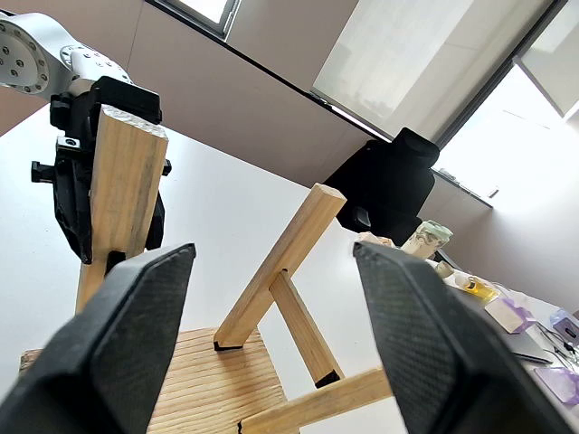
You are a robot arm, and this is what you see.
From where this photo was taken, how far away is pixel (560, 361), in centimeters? Approximately 60 centimeters.
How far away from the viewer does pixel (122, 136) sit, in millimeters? It's about 151 millimeters away.
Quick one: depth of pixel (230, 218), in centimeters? Approximately 47 centimeters.
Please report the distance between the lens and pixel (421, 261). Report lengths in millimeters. Its depth is about 75 millimeters.
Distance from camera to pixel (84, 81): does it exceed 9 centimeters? yes
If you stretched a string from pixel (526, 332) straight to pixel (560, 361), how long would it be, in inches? I get 3 inches.
